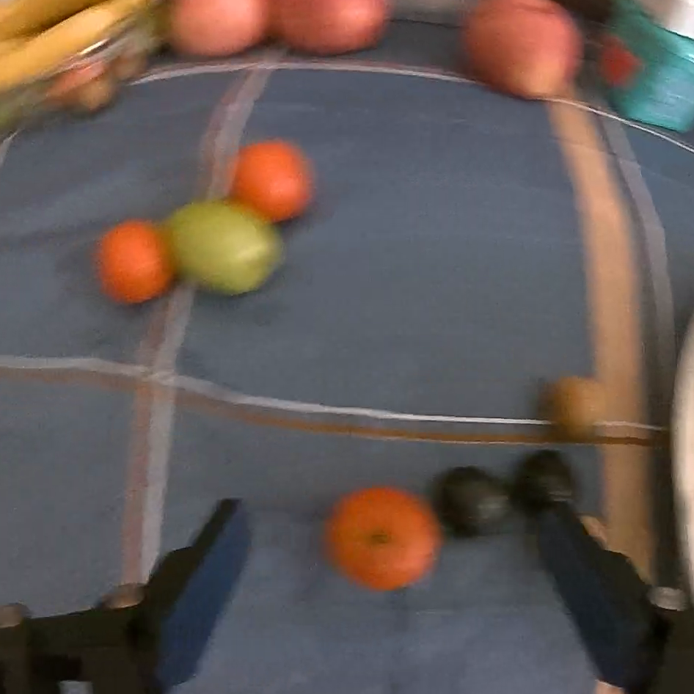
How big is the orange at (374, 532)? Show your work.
Physical size ≈ 3.9 cm
Opposite edges: (332, 512), (433, 562)
Size in the image = sqrt((433 - 332)^2 + (562 - 512)^2) = 113 px
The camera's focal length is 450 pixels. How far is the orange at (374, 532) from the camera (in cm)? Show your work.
Depth = focal length * physical size / size in the image = 450 * 3.9 / 113 = 15.5 cm
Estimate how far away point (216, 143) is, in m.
0.212
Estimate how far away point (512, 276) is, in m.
0.202
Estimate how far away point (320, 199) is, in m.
0.206
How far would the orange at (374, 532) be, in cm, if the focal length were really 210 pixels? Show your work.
Depth = focal length * physical size / size in the image = 210 * 3.9 / 113 = 7.2 cm
